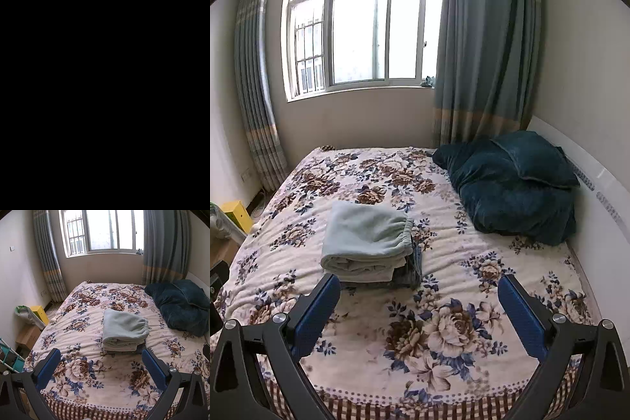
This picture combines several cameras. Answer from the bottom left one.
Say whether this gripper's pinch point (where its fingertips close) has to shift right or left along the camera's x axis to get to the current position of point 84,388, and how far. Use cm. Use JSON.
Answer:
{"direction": "left", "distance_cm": 12.4}

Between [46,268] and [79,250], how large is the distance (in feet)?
2.50

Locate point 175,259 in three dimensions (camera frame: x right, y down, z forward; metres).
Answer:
(1.214, -0.958, 1.165)

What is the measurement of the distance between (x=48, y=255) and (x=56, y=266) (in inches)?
12.04

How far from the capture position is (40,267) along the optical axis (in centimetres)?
158.2

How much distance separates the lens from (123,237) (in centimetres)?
134.5

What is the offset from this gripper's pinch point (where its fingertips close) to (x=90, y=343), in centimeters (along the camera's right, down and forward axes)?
(-11.4, 19.0, 63.8)

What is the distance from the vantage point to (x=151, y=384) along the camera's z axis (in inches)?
19.60

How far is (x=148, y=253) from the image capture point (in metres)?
1.25

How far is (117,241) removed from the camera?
4.556 ft

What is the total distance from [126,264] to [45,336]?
163.9 cm

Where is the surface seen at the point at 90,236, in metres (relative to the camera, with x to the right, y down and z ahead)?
(-0.253, -1.482, 1.412)

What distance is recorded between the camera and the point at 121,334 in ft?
1.87

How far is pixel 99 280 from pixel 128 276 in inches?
22.61

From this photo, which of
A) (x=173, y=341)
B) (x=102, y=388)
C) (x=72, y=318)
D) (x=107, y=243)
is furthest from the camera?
(x=107, y=243)

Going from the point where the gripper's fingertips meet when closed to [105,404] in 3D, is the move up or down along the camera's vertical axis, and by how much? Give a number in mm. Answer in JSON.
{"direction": "down", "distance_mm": 503}

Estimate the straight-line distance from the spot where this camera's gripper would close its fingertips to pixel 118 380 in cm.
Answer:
58.0

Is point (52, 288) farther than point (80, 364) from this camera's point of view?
Yes

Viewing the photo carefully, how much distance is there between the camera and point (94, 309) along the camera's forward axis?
110.8cm

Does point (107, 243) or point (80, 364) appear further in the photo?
point (107, 243)

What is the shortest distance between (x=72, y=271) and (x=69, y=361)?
5.668ft

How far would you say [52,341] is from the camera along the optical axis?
2.647ft

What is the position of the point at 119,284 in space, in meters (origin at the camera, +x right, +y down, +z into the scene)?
(0.241, -0.491, 1.536)

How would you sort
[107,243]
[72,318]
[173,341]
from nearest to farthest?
[173,341]
[72,318]
[107,243]

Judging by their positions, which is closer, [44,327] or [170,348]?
[170,348]

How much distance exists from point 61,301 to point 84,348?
1774 mm

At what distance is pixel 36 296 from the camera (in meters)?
1.65
